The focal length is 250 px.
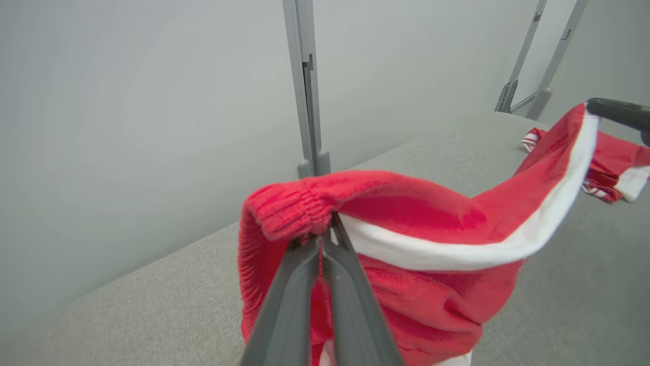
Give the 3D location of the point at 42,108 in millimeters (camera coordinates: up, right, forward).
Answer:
(111, -362, 306)

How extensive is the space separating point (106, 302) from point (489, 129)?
0.774 metres

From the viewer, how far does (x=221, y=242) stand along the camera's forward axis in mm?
363

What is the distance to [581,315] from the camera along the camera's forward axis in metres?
0.253

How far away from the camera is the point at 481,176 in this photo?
16.91 inches

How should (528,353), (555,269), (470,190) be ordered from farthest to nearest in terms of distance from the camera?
(470,190), (555,269), (528,353)

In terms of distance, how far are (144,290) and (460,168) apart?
21.00 inches

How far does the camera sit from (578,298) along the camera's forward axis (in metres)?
0.266

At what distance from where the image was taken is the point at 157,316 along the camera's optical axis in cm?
28.1

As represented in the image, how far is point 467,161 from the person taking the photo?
0.477 meters

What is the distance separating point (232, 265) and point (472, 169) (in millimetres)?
437

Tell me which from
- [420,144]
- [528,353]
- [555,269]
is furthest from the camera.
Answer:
[420,144]

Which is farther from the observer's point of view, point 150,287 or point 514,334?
point 150,287

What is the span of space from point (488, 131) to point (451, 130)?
82 mm

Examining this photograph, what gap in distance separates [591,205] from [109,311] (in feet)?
2.281

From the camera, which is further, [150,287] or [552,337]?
[150,287]

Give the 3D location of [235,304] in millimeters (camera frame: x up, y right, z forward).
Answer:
(-126, -98, 284)

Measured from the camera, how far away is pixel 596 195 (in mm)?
357

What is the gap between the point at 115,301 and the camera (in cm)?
30.3

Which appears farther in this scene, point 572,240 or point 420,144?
point 420,144

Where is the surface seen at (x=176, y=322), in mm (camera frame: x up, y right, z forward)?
(-143, -161, 274)

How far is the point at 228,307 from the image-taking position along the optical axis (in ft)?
0.925

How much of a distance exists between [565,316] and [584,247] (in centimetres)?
12.5
